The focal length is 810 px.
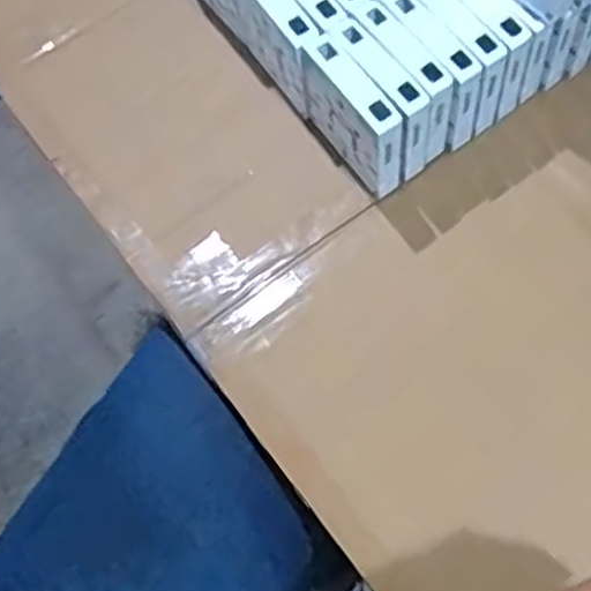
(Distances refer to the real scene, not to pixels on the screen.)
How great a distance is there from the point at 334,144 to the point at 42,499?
1.009 feet

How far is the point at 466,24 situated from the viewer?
520 millimetres

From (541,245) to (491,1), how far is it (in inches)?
6.88

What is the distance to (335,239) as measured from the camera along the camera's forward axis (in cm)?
57.3

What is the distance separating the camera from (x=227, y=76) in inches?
25.07

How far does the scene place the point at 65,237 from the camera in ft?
4.421

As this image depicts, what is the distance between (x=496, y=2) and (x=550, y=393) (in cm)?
28.7

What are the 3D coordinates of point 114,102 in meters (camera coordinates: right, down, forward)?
(-0.140, -0.152, 0.646)

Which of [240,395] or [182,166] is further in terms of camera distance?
[182,166]

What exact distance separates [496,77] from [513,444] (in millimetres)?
273

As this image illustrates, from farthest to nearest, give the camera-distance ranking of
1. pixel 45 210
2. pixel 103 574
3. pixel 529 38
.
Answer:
pixel 45 210 > pixel 529 38 > pixel 103 574

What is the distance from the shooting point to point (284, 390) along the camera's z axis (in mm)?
571

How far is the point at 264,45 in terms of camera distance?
59.4 centimetres

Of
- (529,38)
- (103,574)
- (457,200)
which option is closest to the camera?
(103,574)

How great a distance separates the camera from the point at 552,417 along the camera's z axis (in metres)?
0.603

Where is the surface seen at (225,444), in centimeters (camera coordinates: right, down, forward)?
(-4.5, 9.9, 54.5)

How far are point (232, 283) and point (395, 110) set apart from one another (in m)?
0.165

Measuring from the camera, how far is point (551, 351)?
59.7 cm

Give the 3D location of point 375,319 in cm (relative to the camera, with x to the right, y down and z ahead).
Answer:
(5.8, 1.7, 57.9)

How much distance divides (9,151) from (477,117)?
3.652 ft

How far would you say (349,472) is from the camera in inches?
23.55

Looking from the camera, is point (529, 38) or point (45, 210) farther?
point (45, 210)

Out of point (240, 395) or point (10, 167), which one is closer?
point (240, 395)
